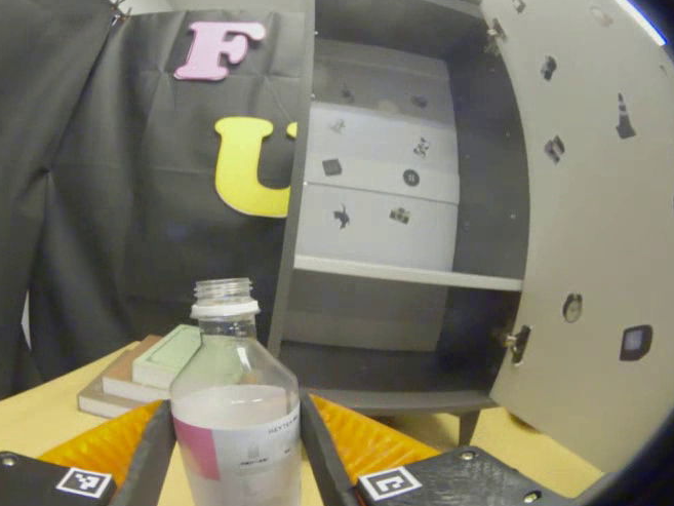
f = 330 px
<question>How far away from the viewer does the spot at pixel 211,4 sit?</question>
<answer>188.3 centimeters</answer>
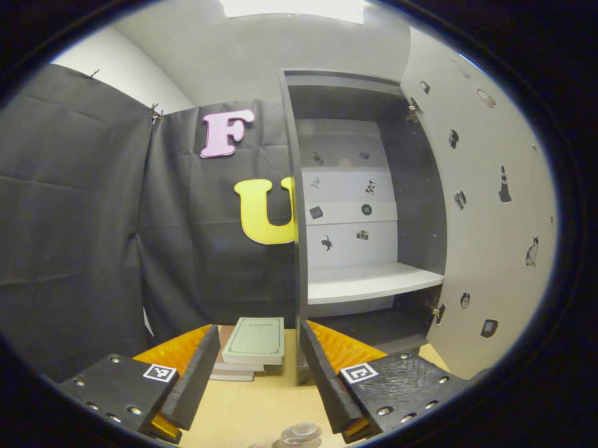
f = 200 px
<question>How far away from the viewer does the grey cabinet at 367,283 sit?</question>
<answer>47.0 centimeters</answer>
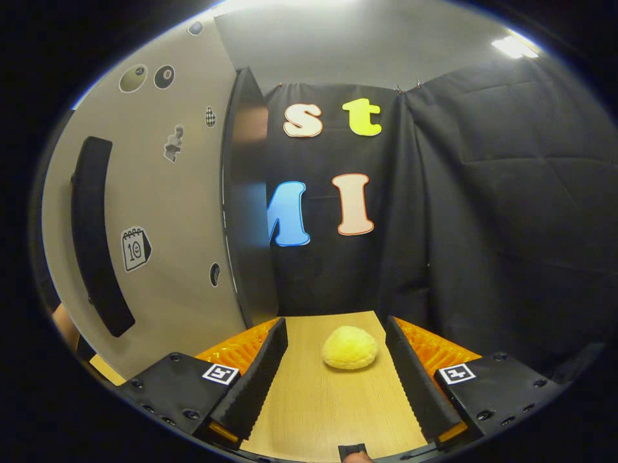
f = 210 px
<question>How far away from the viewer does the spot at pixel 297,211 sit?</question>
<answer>79.8 centimeters</answer>
